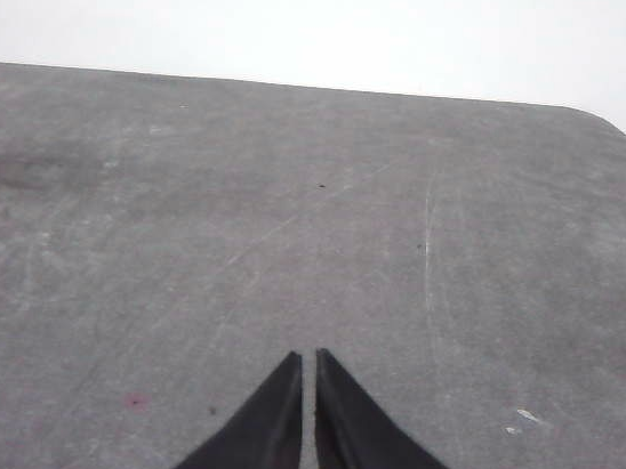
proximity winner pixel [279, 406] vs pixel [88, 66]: pixel [279, 406]
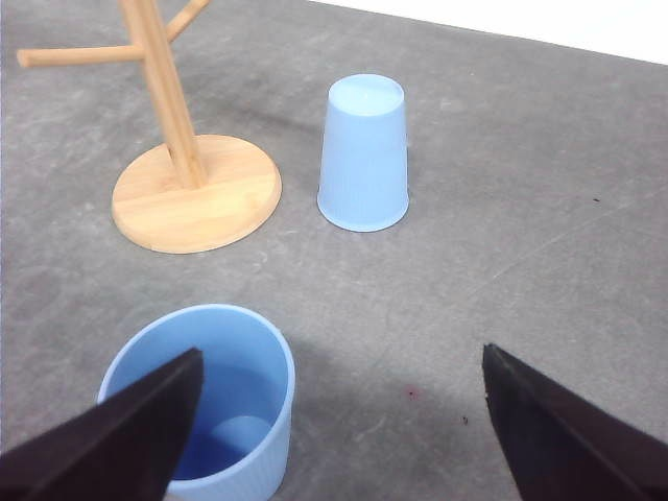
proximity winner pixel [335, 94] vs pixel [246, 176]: pixel [335, 94]
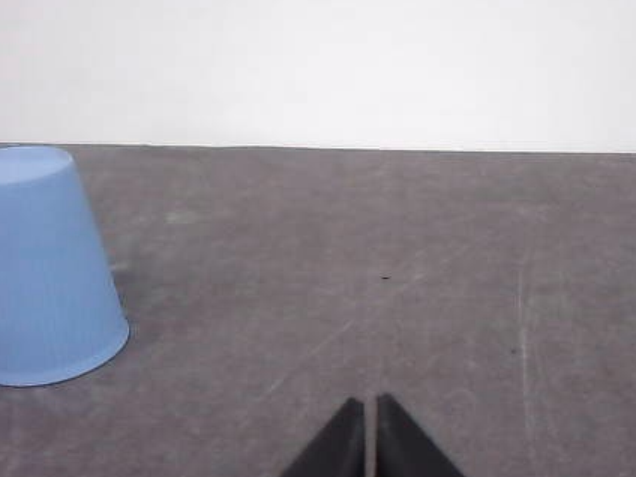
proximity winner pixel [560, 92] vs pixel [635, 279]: pixel [635, 279]
